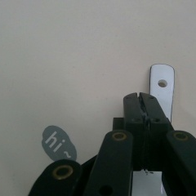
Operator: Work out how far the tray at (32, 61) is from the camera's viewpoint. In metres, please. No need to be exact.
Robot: 0.16 m
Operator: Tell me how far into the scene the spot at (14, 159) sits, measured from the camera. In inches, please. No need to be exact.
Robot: 5 in
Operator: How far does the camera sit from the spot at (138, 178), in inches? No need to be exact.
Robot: 4 in
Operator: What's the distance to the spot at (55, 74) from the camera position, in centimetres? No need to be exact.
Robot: 15 cm
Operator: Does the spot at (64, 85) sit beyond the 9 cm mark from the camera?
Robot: yep
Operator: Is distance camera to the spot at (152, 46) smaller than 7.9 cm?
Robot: nope
